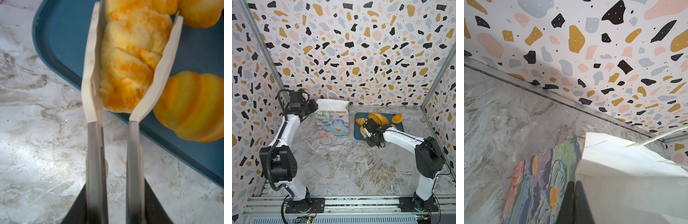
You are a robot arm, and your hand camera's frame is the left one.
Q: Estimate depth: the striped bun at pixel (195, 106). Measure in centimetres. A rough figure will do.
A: The depth is 11 cm.
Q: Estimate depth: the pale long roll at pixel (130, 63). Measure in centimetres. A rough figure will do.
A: The depth is 10 cm.
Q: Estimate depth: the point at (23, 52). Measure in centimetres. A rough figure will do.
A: The depth is 13 cm.
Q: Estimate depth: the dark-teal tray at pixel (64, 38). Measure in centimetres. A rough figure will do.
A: The depth is 13 cm.
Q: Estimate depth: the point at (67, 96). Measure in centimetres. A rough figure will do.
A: The depth is 14 cm.
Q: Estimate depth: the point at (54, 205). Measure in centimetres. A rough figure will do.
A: The depth is 15 cm.
